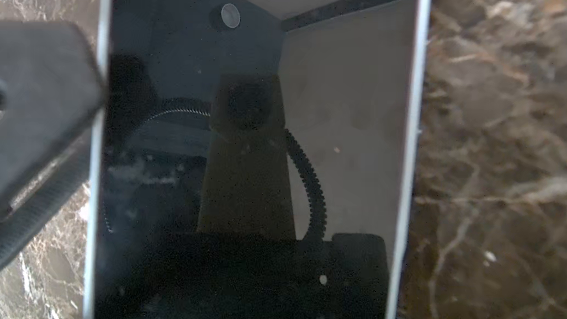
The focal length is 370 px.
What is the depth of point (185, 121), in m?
0.09
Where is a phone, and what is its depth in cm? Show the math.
Position in the image: (187, 270)
Edges: (93, 138), (413, 162)
Size in pixels = sqrt((413 - 93)^2 + (162 - 138)^2) = 321 px
Physical size ≈ 7.5 cm
Distance = focal length * physical size / size in pixels = 370 * 7.5 / 321 = 8.6 cm
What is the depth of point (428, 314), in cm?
9.2
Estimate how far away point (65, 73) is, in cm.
6.7
